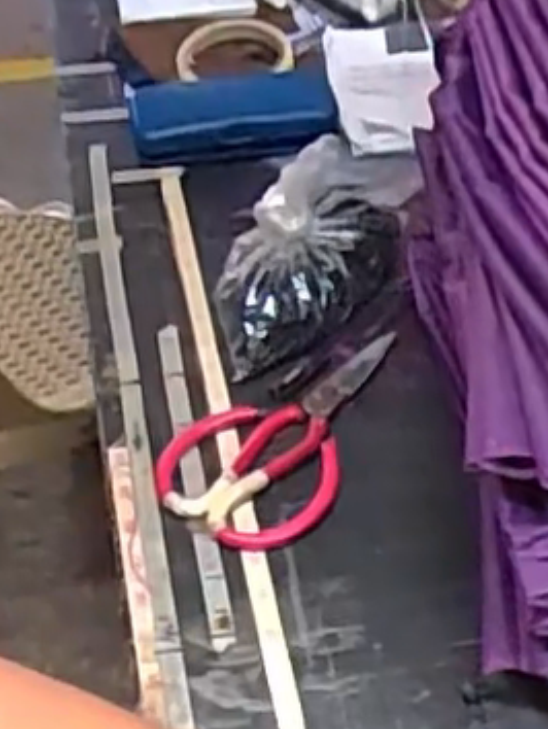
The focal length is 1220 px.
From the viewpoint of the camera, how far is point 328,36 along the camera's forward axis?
3.441 feet

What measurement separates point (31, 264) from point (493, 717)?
38.24 inches

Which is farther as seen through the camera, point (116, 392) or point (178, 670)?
point (116, 392)

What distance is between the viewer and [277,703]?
1.951 ft

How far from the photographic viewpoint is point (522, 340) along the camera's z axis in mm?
590

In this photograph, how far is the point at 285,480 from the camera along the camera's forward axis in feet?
2.31

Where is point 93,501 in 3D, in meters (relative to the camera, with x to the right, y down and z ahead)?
(-0.250, 0.190, 1.685)

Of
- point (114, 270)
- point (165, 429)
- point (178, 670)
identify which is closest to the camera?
point (178, 670)

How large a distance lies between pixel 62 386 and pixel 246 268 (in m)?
0.51

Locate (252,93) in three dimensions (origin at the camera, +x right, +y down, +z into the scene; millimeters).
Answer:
(-17, -207, 957)

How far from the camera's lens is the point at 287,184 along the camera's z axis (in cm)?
79.7

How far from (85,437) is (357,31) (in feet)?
1.50

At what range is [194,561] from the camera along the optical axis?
0.66 m

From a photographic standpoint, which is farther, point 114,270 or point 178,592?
point 114,270

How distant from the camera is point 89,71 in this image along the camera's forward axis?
1045mm

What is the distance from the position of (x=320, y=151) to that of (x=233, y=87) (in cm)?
19.5

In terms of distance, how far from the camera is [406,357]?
2.517 feet

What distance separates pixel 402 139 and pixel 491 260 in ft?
1.10

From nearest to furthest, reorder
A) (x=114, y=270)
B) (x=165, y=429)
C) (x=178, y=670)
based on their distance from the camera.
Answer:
(x=178, y=670), (x=165, y=429), (x=114, y=270)

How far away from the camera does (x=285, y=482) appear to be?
70.3cm

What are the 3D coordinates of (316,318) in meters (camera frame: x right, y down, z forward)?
(0.027, -0.029, 0.777)

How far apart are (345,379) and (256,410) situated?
0.06m

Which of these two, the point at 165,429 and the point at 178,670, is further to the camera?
the point at 165,429
